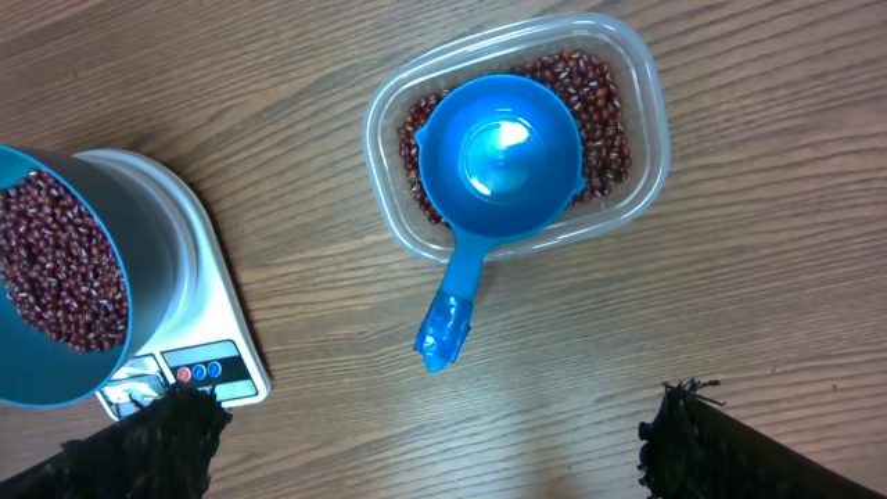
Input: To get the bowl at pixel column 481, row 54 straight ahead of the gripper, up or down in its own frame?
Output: To aim directly at the bowl at pixel column 481, row 54, the end effector must shift, in its own frame, up.
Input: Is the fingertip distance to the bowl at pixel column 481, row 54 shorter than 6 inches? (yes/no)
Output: No.
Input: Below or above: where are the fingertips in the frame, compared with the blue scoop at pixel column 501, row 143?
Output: The fingertips appear below the blue scoop at pixel column 501, row 143 in the frame.
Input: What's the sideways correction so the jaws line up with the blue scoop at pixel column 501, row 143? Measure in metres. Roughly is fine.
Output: I need to move sideways to line up with the blue scoop at pixel column 501, row 143, and the move is 0.03 metres to the right.
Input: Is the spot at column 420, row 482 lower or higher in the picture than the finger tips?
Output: In the picture, the spot at column 420, row 482 appears lower than the finger tips.
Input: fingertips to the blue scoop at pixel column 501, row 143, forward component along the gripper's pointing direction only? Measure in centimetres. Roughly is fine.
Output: Along where the gripper points, the separation between its tips and the blue scoop at pixel column 501, row 143 is 19 centimetres.
